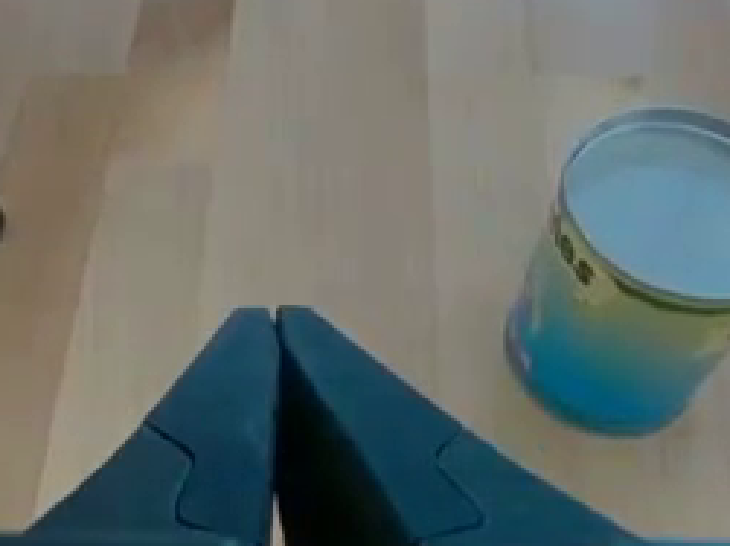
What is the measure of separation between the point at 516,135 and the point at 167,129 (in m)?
0.15

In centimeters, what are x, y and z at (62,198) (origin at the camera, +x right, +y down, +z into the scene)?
(-13.0, -3.1, 39.1)

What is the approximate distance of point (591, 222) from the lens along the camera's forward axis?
0.943 ft

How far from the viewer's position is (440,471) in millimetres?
71

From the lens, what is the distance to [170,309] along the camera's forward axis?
0.37 m

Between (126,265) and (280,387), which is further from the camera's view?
(126,265)

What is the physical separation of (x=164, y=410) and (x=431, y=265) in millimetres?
313

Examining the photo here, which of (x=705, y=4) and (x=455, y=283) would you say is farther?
(x=705, y=4)

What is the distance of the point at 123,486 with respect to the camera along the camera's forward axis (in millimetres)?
65

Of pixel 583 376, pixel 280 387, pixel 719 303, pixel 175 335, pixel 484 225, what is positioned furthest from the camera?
pixel 484 225

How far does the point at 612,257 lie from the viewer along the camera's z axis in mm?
281

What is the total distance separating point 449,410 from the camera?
356mm

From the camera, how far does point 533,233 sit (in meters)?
0.40

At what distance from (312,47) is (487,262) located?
137mm

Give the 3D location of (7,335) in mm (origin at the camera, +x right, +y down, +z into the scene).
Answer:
(-140, 25, 355)

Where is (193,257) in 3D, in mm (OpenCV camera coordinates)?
(-70, -6, 381)

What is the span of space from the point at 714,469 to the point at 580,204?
0.12m

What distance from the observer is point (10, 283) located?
36.8 cm

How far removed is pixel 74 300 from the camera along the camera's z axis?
14.43 inches

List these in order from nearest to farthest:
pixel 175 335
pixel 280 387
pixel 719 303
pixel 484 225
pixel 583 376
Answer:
pixel 280 387 → pixel 719 303 → pixel 583 376 → pixel 175 335 → pixel 484 225

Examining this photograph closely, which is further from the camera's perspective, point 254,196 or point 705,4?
point 705,4

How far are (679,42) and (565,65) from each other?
0.06 m

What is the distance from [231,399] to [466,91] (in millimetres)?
372
